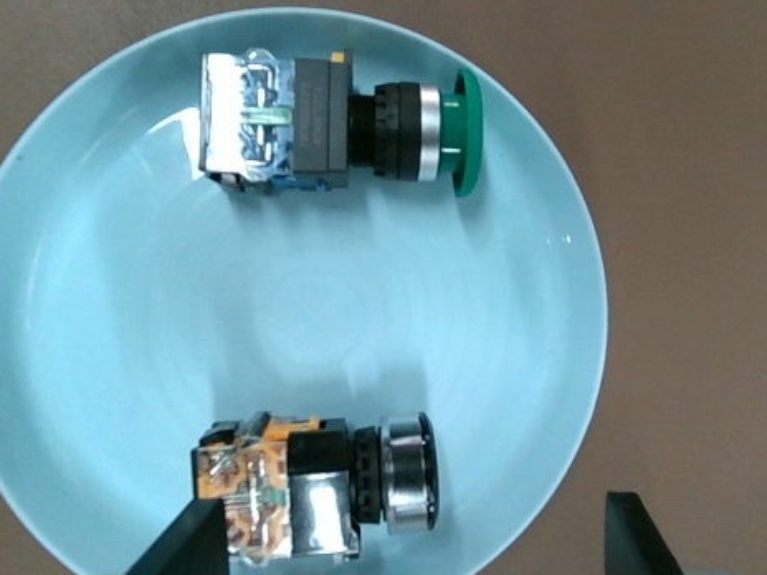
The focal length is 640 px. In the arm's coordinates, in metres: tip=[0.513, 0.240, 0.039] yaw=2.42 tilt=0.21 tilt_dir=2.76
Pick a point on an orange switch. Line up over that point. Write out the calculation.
Orange switch: at (314, 488)
Going straight down, the gripper lands at: (411, 484)
Error right in the picture ≈ -0.028 m
Error up in the picture ≈ 0.001 m
Picture right, in the arm's axes = (cos(yaw), sin(yaw)) = (cos(2.42), sin(2.42)) = (-0.751, 0.661)
Picture up, in the arm's axes = (-sin(yaw), cos(yaw)) = (-0.661, -0.751)
Move = error right × picture right + error up × picture up = -0.028 × (-0.751, 0.661) + 0.001 × (-0.661, -0.751) = (0.020, -0.019) m
New position = tip + move = (0.513, 0.240) + (0.020, -0.019) = (0.533, 0.221) m
Distance to move = √(0.020² + (-0.019)²) = 0.028 m
Lined up before the move (within 0.02 m)? 0.028 ≥ 0.02, so no
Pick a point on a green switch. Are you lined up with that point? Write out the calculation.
Green switch: at (341, 126)
Going straight down, the gripper lands at: (411, 484)
Error right in the picture ≈ -0.018 m
Error up in the picture ≈ 0.102 m
Picture right, in the arm's axes = (cos(yaw), sin(yaw)) = (cos(2.42), sin(2.42)) = (-0.751, 0.661)
Picture up, in the arm's axes = (-sin(yaw), cos(yaw)) = (-0.661, -0.751)
Move = error right × picture right + error up × picture up = -0.018 × (-0.751, 0.661) + 0.102 × (-0.661, -0.751) = (-0.054, -0.088) m
New position = tip + move = (0.513, 0.240) + (-0.054, -0.088) = (0.459, 0.152) m
Distance to move = √((-0.054)² + (-0.088)²) = 0.103 m
Lined up (within 0.02 m)? 0.103 ≥ 0.02, so no
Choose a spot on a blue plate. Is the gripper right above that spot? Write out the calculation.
Blue plate: at (76, 327)
Going straight down, the gripper lands at: (411, 484)
Error right in the picture ≈ -0.096 m
Error up in the picture ≈ 0.045 m
Picture right, in the arm's axes = (cos(yaw), sin(yaw)) = (cos(2.42), sin(2.42)) = (-0.751, 0.661)
Picture up, in the arm's axes = (-sin(yaw), cos(yaw)) = (-0.661, -0.751)
Move = error right × picture right + error up × picture up = -0.096 × (-0.751, 0.661) + 0.045 × (-0.661, -0.751) = (0.042, -0.097) m
New position = tip + move = (0.513, 0.240) + (0.042, -0.097) = (0.555, 0.143) m
Distance to move = √(0.042² + (-0.097)²) = 0.106 m
Lined up (within 0.02 m)? 0.106 ≥ 0.02, so no
